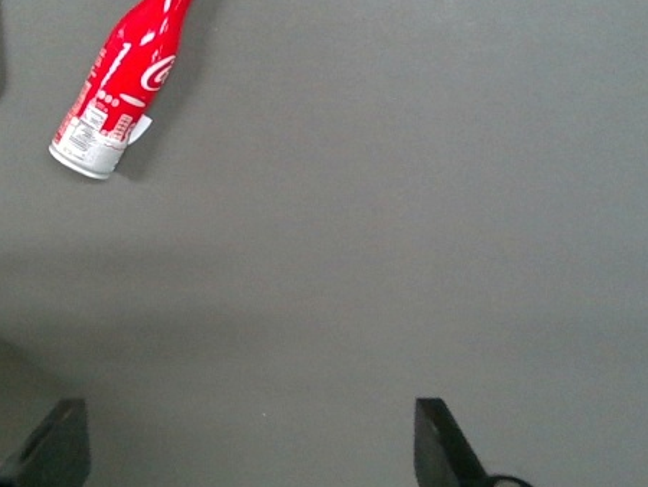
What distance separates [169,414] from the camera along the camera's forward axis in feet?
1.71

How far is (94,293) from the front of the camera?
48.6 cm

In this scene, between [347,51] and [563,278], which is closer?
[347,51]

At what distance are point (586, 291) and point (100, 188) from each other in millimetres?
443

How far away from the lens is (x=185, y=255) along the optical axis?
1.589 feet

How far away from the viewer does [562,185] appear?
1.624 ft

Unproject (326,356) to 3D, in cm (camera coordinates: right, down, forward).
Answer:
(0.1, 10.4, 51.8)

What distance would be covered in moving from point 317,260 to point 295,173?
79 millimetres

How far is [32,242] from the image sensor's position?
471 mm

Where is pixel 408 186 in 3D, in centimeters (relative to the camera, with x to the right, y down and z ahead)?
(7.2, -4.9, 48.5)

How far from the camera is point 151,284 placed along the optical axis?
48.9cm

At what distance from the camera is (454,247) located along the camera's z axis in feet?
1.65

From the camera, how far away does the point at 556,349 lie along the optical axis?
53.4 centimetres

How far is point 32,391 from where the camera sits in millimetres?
505

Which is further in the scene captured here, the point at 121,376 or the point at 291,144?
the point at 121,376

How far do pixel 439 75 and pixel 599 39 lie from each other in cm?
13.4

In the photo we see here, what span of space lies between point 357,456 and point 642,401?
275mm

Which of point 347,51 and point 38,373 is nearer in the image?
point 347,51

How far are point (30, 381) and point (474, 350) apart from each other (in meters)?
0.41

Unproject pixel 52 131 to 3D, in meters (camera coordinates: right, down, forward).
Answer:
(-0.231, -0.095, 0.450)

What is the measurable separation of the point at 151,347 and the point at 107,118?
21.6 cm
